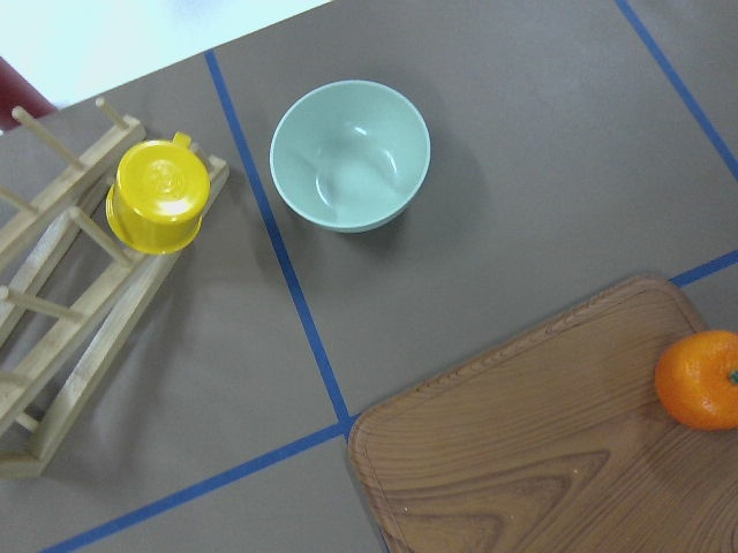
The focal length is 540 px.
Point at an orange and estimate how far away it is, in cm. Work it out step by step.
Pixel: (698, 368)
Edges: (696, 333), (696, 427)
Size in pixels = 427 − 333 = 94 px
Physical size ≈ 6.7 cm
Distance from the camera = focal length × physical size ÷ size in pixels = 540 × 6.7 ÷ 94 = 38.5 cm
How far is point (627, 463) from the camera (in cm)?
40.7
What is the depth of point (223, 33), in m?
0.58
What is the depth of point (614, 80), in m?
0.51
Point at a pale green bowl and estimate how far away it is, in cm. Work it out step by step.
Pixel: (349, 154)
Edges: (315, 222), (384, 85)
Size in pixels = √((384 − 315)² + (222 − 85)²) = 153 px
Physical size ≈ 13.2 cm
Distance from the camera = focal length × physical size ÷ size in pixels = 540 × 13.2 ÷ 153 = 46.6 cm
